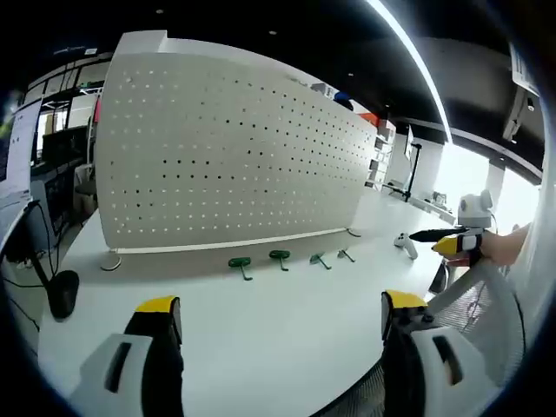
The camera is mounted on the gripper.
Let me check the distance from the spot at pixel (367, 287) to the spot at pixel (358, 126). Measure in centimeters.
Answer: 42.9
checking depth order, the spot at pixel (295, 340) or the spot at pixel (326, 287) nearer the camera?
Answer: spot at pixel (295, 340)
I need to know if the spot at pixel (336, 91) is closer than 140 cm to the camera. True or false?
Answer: false
